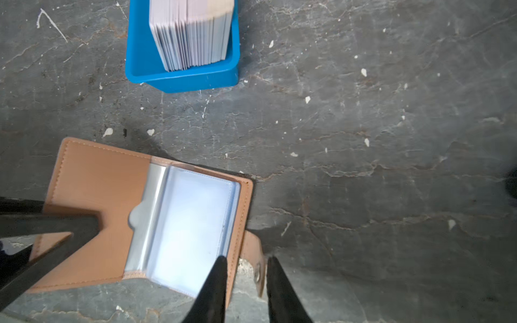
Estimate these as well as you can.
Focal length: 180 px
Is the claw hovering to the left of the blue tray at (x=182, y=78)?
Nope.
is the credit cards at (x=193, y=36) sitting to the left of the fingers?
Yep.
